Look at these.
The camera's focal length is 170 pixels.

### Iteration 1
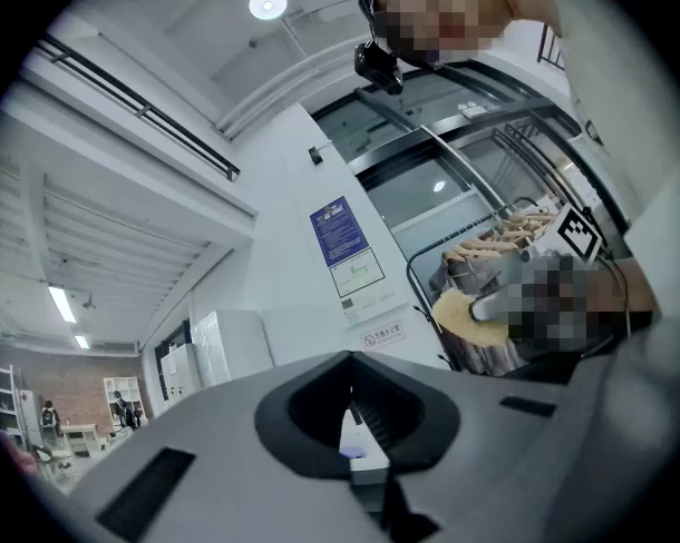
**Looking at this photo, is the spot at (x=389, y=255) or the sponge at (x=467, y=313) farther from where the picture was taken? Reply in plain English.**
Farther: the spot at (x=389, y=255)

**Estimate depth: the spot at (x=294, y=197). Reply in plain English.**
Close to 1.35 m.

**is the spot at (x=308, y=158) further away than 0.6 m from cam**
Yep.

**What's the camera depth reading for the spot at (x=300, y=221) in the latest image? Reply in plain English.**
Around 1.29 m.

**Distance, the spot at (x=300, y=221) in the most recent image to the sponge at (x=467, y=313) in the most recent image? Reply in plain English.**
Just about 1.30 m.


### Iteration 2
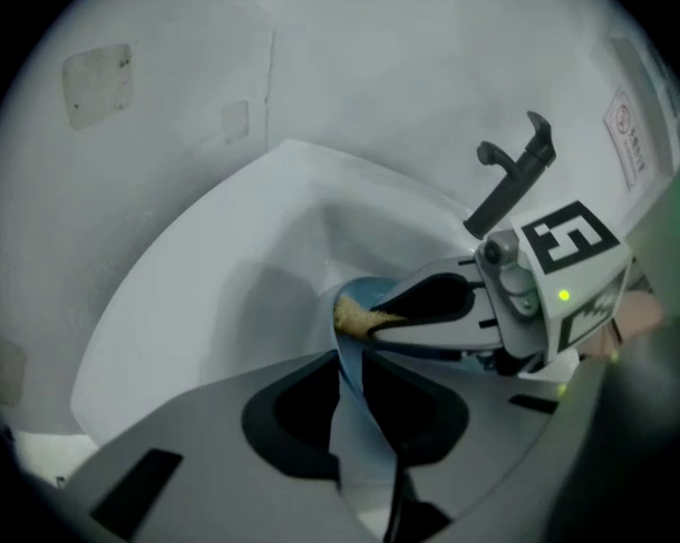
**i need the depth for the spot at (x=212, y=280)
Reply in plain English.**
Somewhere near 0.10 m.

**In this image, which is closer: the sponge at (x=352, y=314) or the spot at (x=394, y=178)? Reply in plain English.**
That would be the sponge at (x=352, y=314).

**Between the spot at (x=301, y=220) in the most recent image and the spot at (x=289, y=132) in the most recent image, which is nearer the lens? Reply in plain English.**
The spot at (x=301, y=220) in the most recent image is closer.

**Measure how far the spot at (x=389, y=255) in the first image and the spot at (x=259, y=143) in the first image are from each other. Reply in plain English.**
About 2.54 m apart.

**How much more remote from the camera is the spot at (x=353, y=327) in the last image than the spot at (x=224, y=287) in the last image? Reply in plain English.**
0.05 m, approximately.

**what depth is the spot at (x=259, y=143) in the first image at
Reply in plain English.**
The depth is 1.99 m.

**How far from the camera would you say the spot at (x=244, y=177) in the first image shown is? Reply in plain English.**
Its depth is about 1.85 m.

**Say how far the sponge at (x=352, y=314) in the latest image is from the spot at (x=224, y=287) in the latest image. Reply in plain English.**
My estimate is 0.10 m.

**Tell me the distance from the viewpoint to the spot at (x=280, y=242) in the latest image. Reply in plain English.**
Depth: 0.14 m.

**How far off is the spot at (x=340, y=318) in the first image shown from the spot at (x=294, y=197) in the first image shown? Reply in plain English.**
~1.06 m

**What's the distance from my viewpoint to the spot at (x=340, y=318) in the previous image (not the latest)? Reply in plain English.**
It's roughly 0.98 m from the lens.

